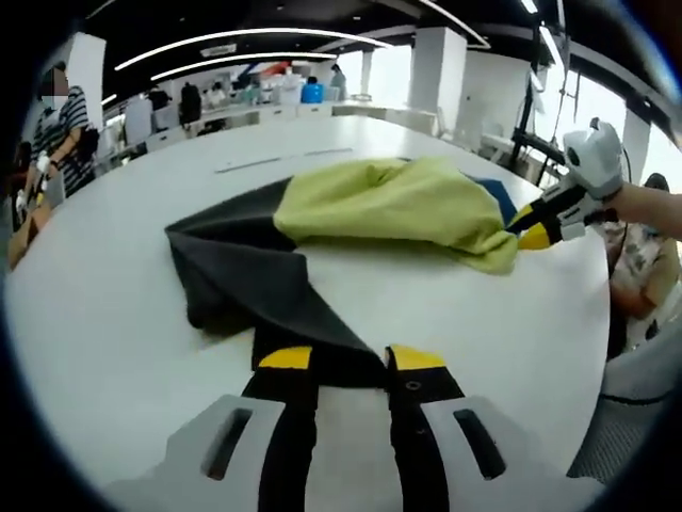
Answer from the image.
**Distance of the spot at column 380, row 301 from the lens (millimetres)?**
163 mm.

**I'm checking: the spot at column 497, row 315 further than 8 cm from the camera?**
Yep.

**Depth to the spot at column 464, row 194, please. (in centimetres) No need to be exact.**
20 cm.

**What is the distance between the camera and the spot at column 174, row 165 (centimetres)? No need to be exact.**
40 cm.

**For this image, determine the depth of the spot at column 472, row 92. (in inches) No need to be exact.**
121 in.

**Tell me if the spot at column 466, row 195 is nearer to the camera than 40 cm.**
Yep.

